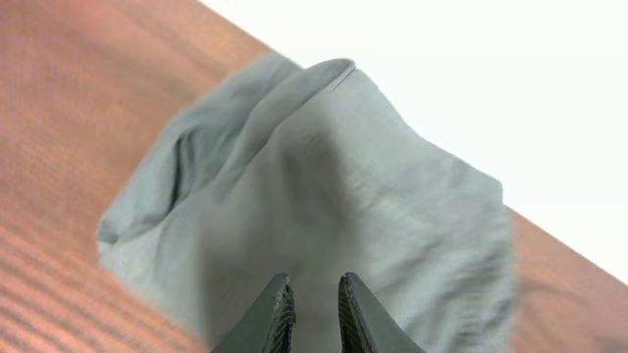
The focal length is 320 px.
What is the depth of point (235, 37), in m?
0.344
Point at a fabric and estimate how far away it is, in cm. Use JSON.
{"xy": [288, 182], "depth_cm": 24.2}
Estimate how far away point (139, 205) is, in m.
0.206
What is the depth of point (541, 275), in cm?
34.0
